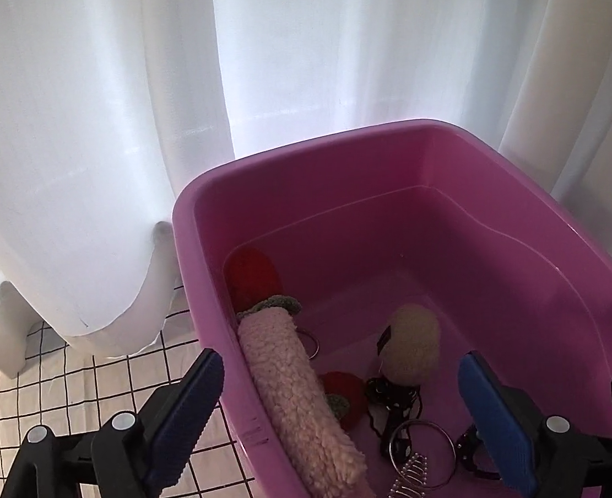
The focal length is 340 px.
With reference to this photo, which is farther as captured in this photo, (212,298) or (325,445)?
(212,298)

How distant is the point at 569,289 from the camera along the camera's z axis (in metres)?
0.192

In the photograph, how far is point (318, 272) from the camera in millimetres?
323

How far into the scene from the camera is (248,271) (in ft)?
0.790

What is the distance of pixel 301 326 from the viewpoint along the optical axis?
1.152 feet

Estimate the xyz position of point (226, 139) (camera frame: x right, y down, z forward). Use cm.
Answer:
(-5.9, -7.9, 23.1)

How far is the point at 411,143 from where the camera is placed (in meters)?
0.265

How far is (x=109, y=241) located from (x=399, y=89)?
0.271 metres

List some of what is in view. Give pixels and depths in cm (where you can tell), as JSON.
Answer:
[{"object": "pink plastic tub", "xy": [534, 247], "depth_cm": 21.6}, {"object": "cream pompom", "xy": [410, 343], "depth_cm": 27.8}, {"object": "black grid", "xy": [38, 390]}, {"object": "fuzzy pink band", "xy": [302, 407]}, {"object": "silver ring", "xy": [424, 454]}]

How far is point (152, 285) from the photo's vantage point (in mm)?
333

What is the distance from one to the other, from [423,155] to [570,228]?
14.2 centimetres

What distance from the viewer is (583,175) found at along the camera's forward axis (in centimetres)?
29.8

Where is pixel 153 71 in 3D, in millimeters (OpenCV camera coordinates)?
(-87, -98, 155)

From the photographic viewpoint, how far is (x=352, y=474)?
0.332ft

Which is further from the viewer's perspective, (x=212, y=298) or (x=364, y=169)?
(x=364, y=169)

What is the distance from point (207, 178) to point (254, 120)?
78 millimetres

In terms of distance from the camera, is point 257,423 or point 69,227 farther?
point 69,227

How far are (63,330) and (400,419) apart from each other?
0.338 m
